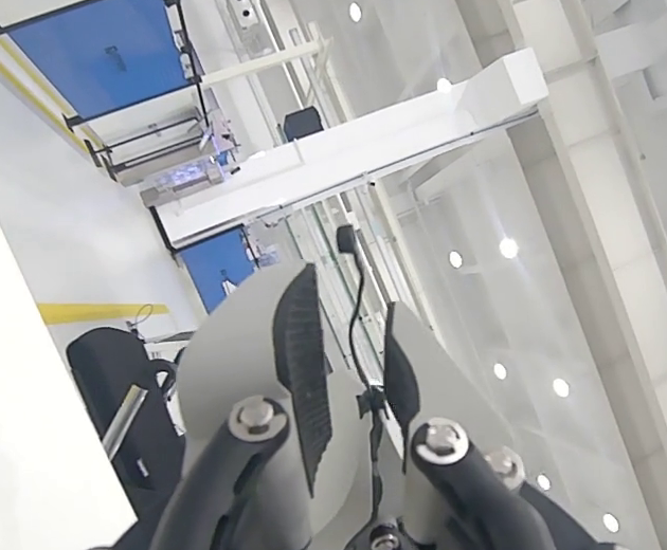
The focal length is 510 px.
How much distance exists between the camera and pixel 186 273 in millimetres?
5589

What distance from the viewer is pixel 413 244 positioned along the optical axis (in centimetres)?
635.4

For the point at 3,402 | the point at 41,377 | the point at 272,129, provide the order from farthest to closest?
1. the point at 272,129
2. the point at 41,377
3. the point at 3,402

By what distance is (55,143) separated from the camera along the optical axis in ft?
10.96

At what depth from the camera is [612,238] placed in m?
3.92

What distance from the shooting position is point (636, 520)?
4.64 metres

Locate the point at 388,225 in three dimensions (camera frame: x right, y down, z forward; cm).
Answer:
(68.1, -60.5, 630.0)

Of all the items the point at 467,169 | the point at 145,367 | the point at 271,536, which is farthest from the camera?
the point at 467,169

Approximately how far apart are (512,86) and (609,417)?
3203mm

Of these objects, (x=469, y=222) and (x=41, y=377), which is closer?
(x=41, y=377)

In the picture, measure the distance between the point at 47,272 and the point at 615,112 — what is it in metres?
4.03

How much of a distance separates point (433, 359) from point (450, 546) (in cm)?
4.1

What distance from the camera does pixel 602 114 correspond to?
3939 mm

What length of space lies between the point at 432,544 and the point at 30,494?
0.40 m

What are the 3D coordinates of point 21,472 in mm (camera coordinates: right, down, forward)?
(-238, 150, 378)

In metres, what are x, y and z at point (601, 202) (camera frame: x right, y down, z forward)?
(2.109, -0.573, 3.919)

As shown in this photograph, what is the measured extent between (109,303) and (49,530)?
297.1cm

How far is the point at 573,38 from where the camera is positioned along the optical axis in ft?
12.76

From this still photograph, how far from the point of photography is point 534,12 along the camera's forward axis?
386.6cm

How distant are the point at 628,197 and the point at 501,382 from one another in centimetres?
267.1

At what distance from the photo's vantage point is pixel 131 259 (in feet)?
13.45

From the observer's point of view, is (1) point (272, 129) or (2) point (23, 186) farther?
(1) point (272, 129)

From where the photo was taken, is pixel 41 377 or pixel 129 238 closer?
pixel 41 377
